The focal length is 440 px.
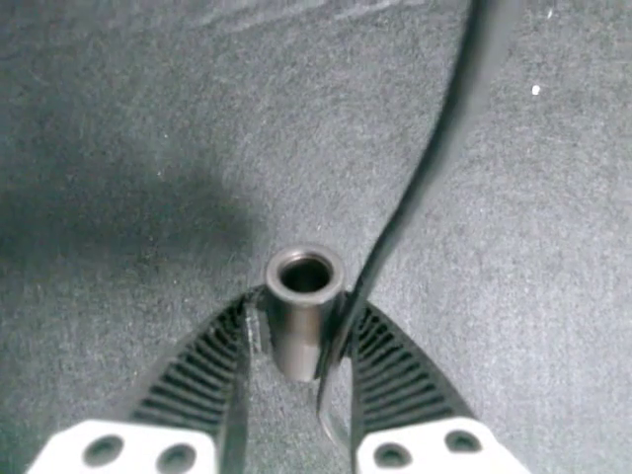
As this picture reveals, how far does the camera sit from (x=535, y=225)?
17.0 cm

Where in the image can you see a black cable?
(434, 168)

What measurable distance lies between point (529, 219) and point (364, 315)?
0.289ft

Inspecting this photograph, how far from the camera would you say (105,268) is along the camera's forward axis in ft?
0.546

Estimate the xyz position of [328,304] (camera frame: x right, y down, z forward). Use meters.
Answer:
(0.000, 0.016, 0.107)

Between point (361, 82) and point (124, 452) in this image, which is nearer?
point (124, 452)

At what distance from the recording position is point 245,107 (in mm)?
162

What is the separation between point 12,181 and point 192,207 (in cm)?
6.5

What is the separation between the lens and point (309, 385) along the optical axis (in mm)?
176

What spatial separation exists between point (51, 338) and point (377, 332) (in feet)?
0.427

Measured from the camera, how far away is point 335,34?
161 millimetres

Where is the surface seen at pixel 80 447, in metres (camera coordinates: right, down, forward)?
(-0.040, 0.034, 0.072)

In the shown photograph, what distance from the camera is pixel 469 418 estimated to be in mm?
83

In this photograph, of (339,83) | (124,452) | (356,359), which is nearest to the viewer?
(124,452)

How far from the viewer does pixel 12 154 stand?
16.2 centimetres

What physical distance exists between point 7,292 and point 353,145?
14.0 centimetres

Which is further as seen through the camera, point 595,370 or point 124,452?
point 595,370

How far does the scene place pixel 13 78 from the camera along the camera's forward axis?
0.159 m
